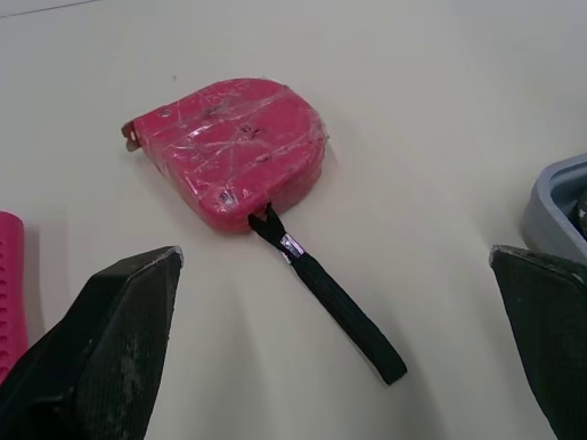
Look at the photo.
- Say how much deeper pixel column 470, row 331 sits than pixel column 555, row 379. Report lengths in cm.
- Something like 6.2 cm.
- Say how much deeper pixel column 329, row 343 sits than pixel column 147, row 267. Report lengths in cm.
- Something like 5.6 cm.
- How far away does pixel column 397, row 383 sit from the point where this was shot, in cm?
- About 13.1 cm.
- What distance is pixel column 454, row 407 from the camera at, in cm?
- It's about 12.7 cm away.
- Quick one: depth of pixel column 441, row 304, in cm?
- That's 14.4 cm.
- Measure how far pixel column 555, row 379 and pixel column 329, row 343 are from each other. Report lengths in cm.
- Approximately 7.2 cm.
